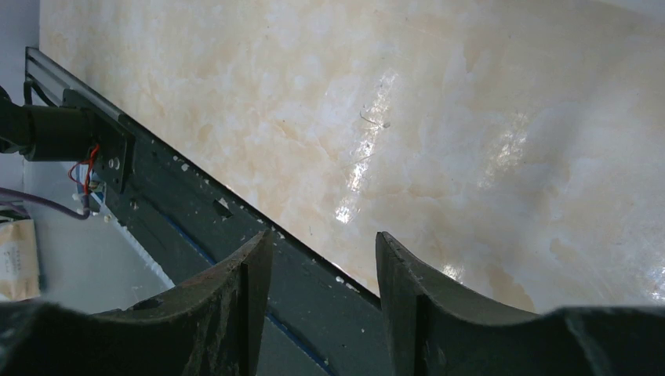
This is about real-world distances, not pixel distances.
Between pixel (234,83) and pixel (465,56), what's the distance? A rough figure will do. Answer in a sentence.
The 3D distance between pixel (234,83) and pixel (465,56) comes to 17 cm.
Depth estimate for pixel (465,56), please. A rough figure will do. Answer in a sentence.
From the lens, pixel (465,56) is about 16 cm away.
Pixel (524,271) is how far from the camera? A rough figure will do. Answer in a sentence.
In this image, the depth of pixel (524,271) is roughly 15 cm.
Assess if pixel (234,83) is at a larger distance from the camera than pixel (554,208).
Yes.
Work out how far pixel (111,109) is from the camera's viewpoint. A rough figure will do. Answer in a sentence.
Pixel (111,109) sits 39 cm from the camera.
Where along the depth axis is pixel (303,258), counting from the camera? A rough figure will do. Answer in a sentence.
In this image, the depth of pixel (303,258) is roughly 23 cm.
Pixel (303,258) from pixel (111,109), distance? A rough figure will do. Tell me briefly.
Straight-line distance, pixel (303,258) to pixel (111,109): 32 cm.
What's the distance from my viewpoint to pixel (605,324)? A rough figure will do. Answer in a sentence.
The distance from the camera to pixel (605,324) is 3 cm.
